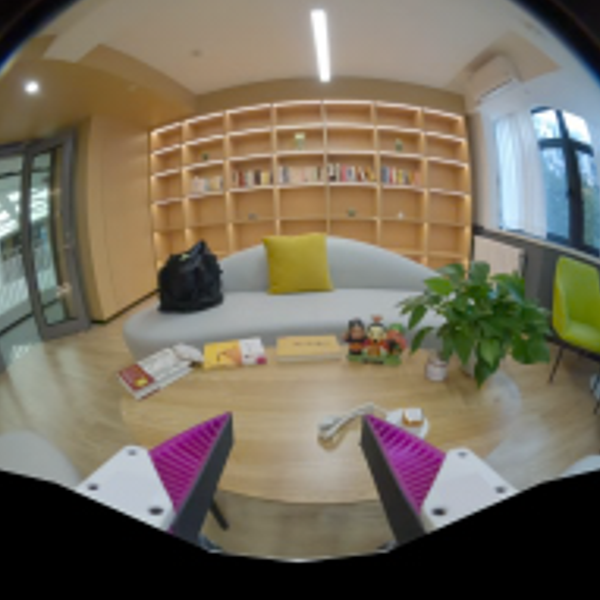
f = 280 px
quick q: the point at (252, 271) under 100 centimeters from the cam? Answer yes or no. no
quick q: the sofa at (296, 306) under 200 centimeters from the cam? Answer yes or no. yes
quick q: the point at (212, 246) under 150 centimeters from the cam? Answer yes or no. no
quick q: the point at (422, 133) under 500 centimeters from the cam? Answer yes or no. yes
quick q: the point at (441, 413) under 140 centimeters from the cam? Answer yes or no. yes
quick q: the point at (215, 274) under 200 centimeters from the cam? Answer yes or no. yes
